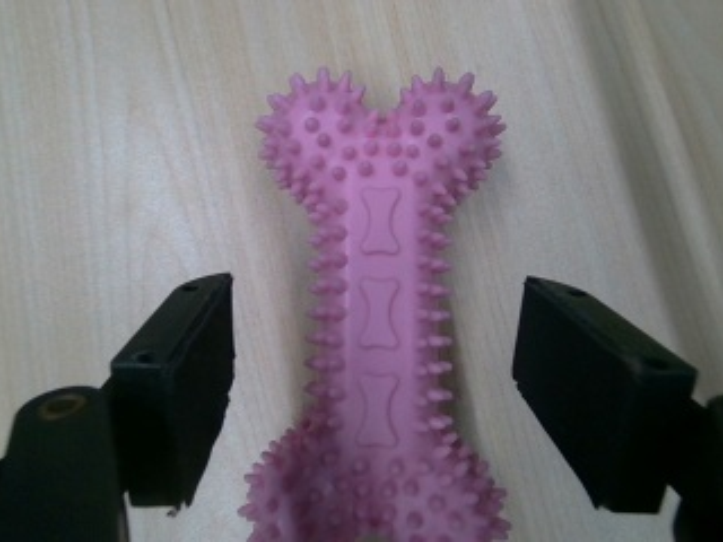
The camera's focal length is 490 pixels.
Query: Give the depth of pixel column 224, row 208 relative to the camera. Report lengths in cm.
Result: 13.9 cm
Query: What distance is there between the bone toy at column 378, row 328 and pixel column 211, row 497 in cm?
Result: 7.0 cm
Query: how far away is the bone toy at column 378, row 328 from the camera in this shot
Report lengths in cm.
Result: 10.8 cm
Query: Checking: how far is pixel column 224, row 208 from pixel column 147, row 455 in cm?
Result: 8.4 cm
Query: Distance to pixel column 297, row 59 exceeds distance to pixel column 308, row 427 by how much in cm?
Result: 3.4 cm
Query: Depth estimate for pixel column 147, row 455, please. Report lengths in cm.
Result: 6.8 cm
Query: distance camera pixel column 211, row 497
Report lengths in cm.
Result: 13.0 cm
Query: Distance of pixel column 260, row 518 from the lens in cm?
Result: 10.7 cm
